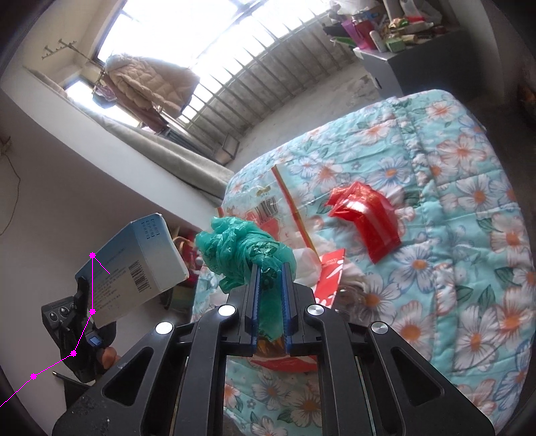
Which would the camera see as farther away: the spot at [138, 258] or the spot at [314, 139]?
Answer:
the spot at [314, 139]
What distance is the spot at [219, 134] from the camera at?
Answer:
232.6 cm
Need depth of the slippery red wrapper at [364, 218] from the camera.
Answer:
22.0 cm
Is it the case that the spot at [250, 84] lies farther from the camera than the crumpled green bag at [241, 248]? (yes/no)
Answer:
yes
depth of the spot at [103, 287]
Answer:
15.0 cm
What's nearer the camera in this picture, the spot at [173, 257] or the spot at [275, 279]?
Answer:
the spot at [275, 279]
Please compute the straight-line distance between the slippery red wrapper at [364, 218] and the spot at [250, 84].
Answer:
216.0 cm
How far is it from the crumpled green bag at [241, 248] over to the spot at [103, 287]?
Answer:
16.3 cm
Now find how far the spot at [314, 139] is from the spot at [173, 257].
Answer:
35.8 cm
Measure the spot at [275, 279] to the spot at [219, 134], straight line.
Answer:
255.4 cm
